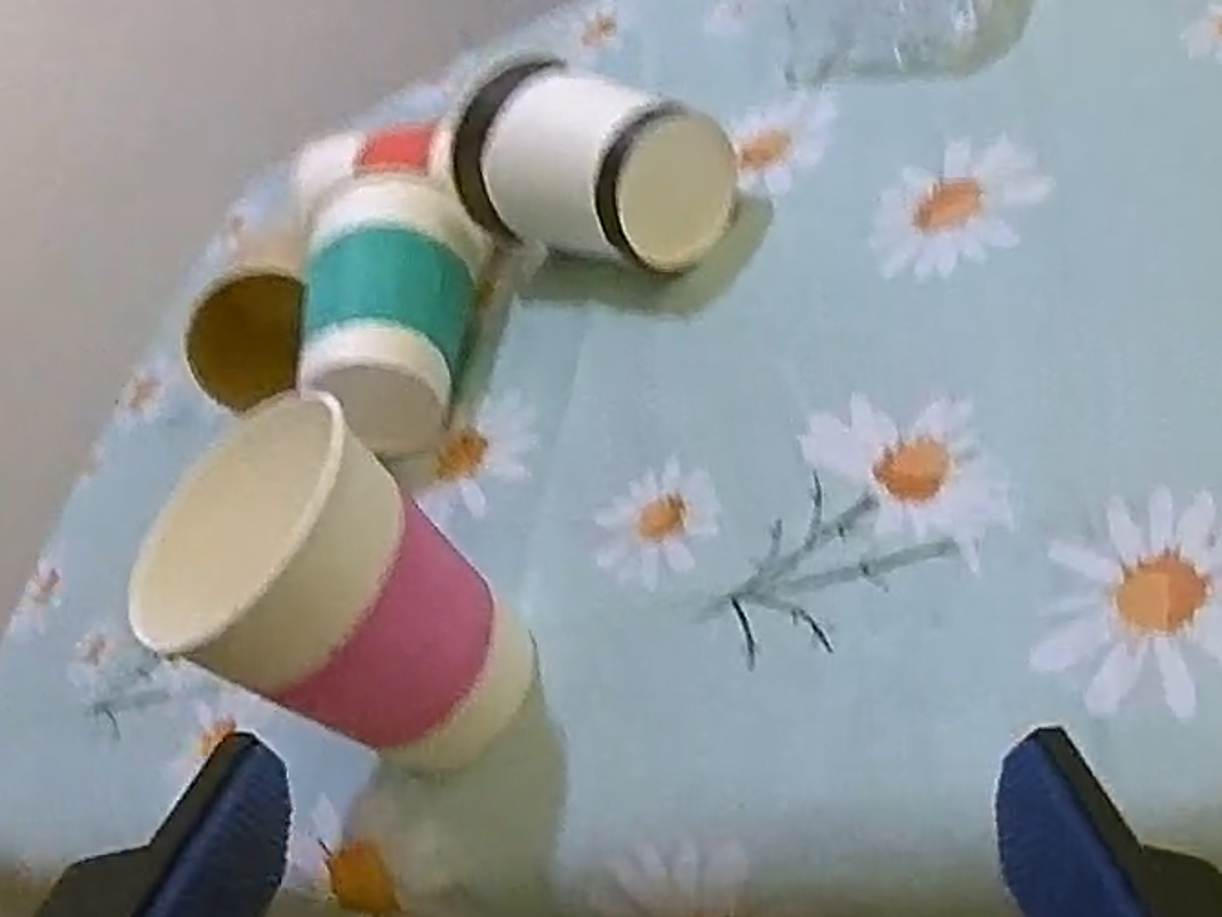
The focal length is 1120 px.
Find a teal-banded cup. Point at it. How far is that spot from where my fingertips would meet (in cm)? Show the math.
Where the fingertips would meet: at (642, 772), depth ≈ 12.9 cm
Teal-banded cup: at (397, 260), depth ≈ 39.6 cm
Forward = object depth − fingertip depth = 39.6 − 12.9 = 26.7 cm
Right of the fingertips ≈ -8.6 cm
Down from the fingertips ≈ -11.0 cm
Total distance = √(forward² + right² + down²) = √(26.7² + (-8.6)² + (-11.0)²) = 30.1 cm
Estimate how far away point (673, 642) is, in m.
0.282
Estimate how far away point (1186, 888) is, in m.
0.083
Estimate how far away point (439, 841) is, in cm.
28.1
